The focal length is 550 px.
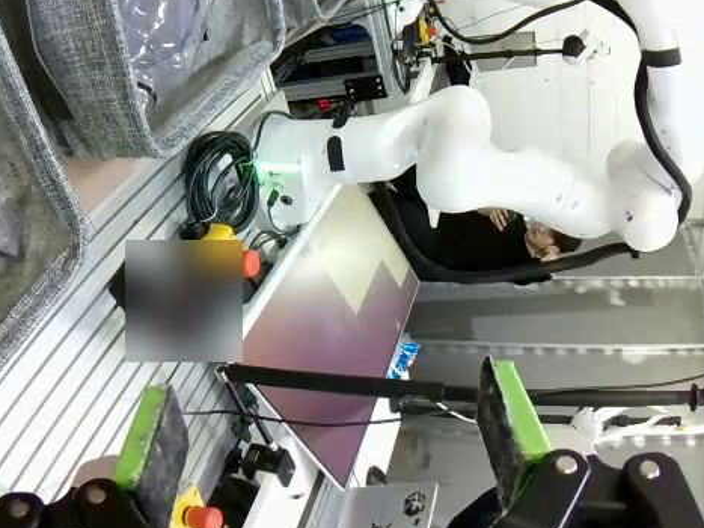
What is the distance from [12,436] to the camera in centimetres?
46.5

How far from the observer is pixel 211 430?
80.2cm

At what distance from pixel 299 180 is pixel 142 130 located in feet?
1.887

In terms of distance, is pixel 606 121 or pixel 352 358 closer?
pixel 352 358

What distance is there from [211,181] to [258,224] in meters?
0.157

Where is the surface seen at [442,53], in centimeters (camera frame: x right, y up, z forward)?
(40.7, 91.3, 224.9)

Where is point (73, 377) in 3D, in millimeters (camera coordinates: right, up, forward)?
(-313, -132, 554)

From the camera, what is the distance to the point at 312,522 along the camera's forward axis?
3.008 feet

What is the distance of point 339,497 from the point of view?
40.83 inches

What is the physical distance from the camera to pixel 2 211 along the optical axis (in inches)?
11.55

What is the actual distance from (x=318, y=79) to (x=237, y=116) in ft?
4.646

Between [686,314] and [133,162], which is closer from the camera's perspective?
[133,162]

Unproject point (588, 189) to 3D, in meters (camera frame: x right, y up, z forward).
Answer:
(0.344, 0.104, 0.736)

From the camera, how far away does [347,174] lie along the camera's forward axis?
0.885 m

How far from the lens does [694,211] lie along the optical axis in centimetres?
343.3

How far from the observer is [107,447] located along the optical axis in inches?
23.63

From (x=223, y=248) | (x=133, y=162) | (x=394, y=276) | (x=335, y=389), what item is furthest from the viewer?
(x=394, y=276)

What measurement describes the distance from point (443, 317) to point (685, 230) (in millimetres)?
1972

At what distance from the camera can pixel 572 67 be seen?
9.961 ft

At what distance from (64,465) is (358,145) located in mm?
626

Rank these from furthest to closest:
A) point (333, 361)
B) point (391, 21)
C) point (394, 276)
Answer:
1. point (391, 21)
2. point (394, 276)
3. point (333, 361)

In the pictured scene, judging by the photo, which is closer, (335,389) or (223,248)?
(335,389)

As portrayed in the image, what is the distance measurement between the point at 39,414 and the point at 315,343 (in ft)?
1.747
